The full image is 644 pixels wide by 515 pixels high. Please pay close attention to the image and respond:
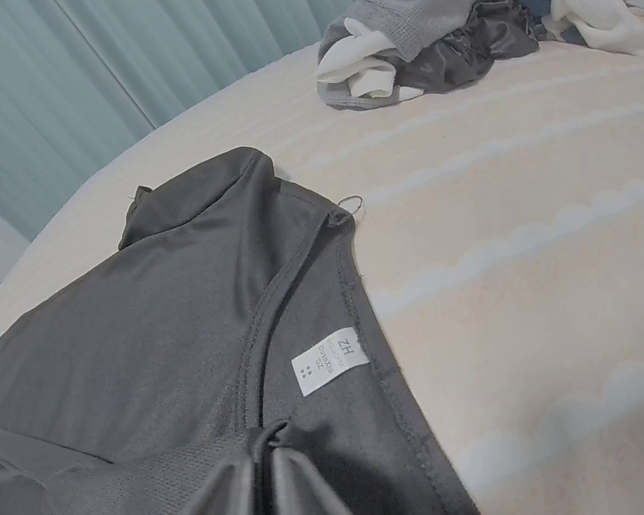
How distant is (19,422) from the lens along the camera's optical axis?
14.3 centimetres

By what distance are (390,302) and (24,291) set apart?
0.697 meters

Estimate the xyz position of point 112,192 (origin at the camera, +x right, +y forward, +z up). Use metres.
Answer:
(-0.470, 0.558, 0.168)

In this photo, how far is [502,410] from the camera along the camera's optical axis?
86mm

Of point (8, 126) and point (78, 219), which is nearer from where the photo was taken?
point (78, 219)

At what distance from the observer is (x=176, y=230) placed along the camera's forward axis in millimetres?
244

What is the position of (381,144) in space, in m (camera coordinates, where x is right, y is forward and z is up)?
(0.050, 0.236, 0.091)

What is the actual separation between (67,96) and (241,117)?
1.519 m

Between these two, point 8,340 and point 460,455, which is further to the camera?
point 8,340

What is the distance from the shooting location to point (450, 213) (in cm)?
15.8

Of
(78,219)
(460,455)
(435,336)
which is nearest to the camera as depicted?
(460,455)

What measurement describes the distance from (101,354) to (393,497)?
0.211 metres

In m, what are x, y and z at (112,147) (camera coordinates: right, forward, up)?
(-1.170, 1.381, 0.688)

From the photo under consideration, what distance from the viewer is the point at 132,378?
0.143m

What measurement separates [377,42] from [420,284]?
0.245 metres

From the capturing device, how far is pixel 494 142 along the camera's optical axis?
0.191 metres

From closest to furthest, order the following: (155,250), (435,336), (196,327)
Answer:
(435,336), (196,327), (155,250)

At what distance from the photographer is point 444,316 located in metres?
0.118

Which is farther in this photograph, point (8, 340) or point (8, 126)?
point (8, 126)

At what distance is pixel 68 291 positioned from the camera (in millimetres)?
273

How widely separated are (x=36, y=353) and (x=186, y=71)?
1476mm

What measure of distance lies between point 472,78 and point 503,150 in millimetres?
138

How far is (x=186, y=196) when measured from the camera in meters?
0.246
